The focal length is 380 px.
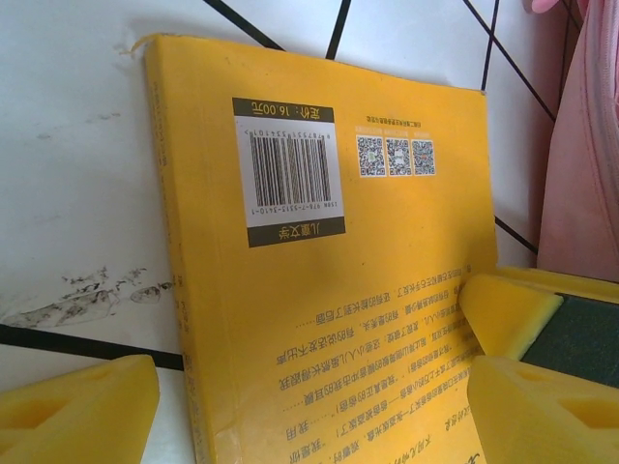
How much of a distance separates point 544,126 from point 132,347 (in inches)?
11.05

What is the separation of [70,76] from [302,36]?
0.076 m

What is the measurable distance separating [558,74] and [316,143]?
0.857 ft

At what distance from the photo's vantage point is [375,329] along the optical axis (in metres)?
0.126

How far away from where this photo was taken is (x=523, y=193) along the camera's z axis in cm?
23.4

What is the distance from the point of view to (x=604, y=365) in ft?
0.381

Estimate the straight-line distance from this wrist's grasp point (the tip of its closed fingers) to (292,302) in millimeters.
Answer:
21

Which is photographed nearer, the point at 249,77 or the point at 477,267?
the point at 249,77

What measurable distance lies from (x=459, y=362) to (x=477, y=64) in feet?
0.508

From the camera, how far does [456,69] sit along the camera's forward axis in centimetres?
19.1

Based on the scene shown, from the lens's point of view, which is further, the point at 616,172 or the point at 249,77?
the point at 616,172

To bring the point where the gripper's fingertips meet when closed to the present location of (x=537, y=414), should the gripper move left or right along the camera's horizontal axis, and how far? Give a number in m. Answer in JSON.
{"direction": "right", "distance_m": 0.040}

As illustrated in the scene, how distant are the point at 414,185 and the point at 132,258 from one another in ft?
0.324

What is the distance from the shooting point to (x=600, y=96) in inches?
8.08

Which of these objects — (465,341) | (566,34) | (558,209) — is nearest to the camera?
(465,341)

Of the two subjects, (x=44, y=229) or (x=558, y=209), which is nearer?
(x=44, y=229)

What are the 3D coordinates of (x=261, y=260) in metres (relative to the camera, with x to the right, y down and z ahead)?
(-0.012, 0.007, 0.101)

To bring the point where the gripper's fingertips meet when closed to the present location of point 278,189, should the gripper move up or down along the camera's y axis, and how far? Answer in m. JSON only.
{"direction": "up", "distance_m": 0.046}

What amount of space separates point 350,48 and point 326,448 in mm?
138

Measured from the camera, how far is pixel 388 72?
0.521 ft

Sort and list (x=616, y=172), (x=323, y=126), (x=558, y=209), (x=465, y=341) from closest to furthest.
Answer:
(x=323, y=126) → (x=465, y=341) → (x=616, y=172) → (x=558, y=209)

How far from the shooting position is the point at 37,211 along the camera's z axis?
0.274ft

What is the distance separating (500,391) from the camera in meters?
0.080

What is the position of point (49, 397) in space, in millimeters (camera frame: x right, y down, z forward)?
(-49, 31, 72)

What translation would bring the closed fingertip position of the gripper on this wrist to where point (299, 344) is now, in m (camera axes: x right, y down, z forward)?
(-0.004, -0.003, 0.013)

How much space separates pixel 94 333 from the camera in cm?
9.0

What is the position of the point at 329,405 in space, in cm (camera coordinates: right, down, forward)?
(0.6, 5.1, 11.3)
